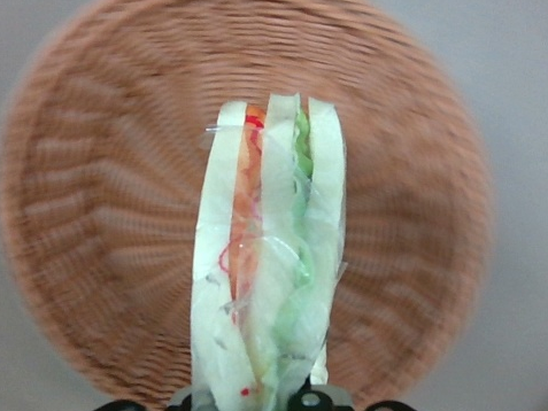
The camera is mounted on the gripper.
### Along the viewing direction, how far away is point 517,390?
approx. 31.5 centimetres

### Any idea how far point 324,356 is from the sandwich at pixel 267,273?
approx. 3.2 centimetres

### Is the round reddish-brown basket at pixel 106,204 further back in the scene than the sandwich at pixel 267,273? Write 1 for yes and 0 for no.
1

### need distance point 453,270 to the round reddish-brown basket at pixel 106,204
approx. 23.0 centimetres

